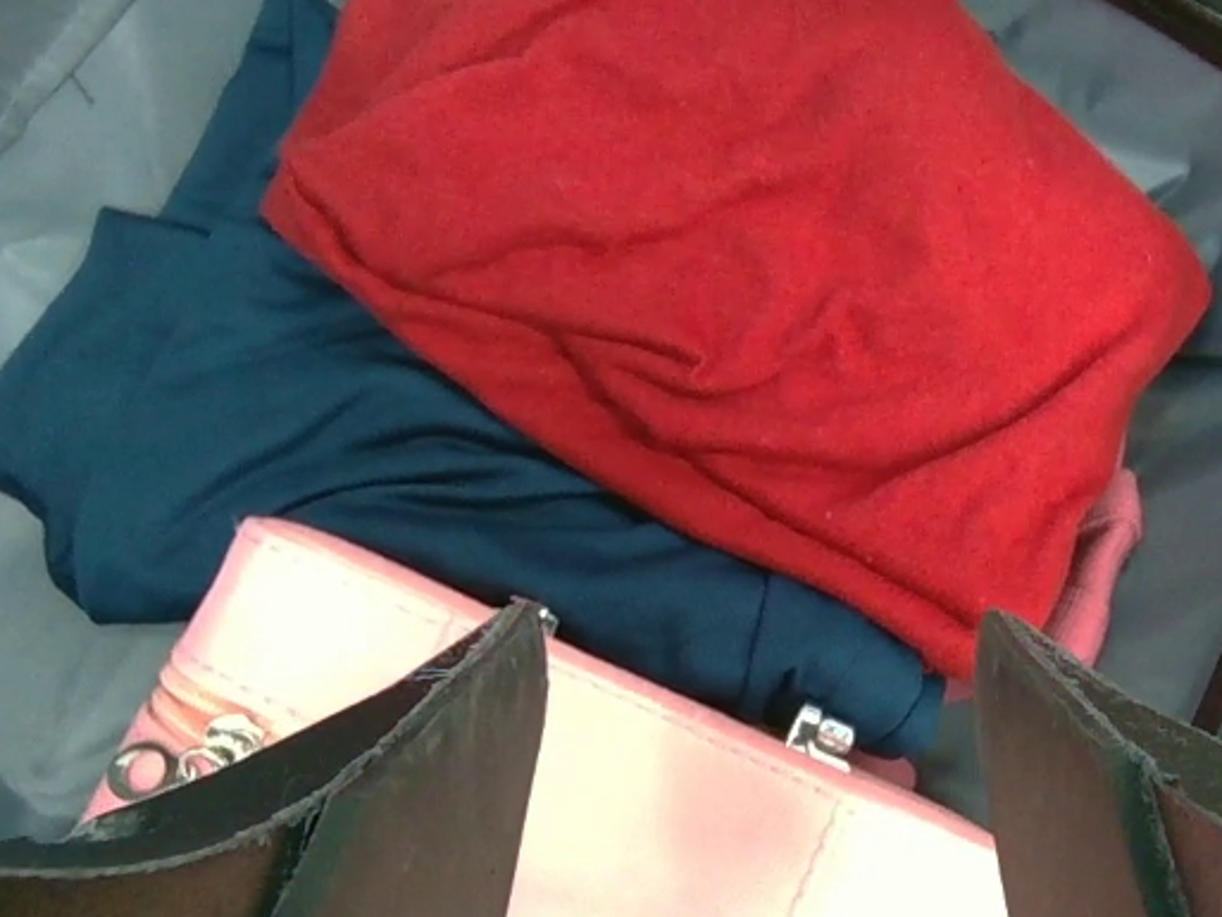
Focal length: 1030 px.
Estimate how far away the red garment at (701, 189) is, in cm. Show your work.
Actual size ≈ 25.3 cm
Edge pixels: (353, 1), (1128, 421)
Size in the image = √((1128 − 353)² + (421 − 1)²) = 881 px
Distance = focal length × actual size / size in the image = 1030 × 25.3 / 881 = 29.6 cm
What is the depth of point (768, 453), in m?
0.27
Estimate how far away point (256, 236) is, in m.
0.31
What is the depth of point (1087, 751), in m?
0.10
